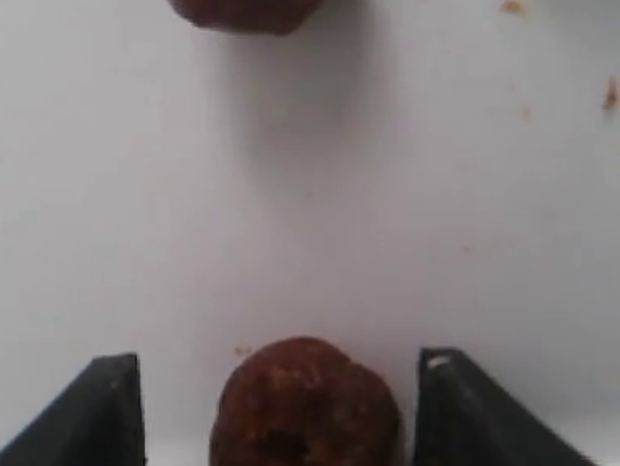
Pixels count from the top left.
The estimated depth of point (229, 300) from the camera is 0.137 metres.
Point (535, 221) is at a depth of 0.120 metres.
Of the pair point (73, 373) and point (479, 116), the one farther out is point (73, 373).
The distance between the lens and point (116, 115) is 0.136 metres.
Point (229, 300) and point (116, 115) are 0.038 metres apart.
